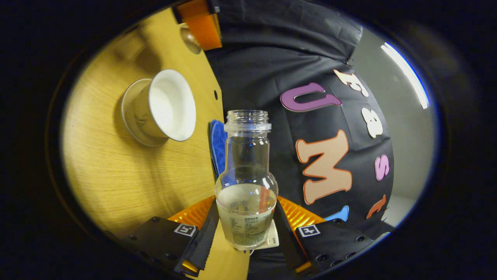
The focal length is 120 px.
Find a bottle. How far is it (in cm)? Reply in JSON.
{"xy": [245, 183], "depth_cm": 9.8}
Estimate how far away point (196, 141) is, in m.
0.306
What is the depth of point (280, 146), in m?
0.584
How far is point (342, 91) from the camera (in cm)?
62.8
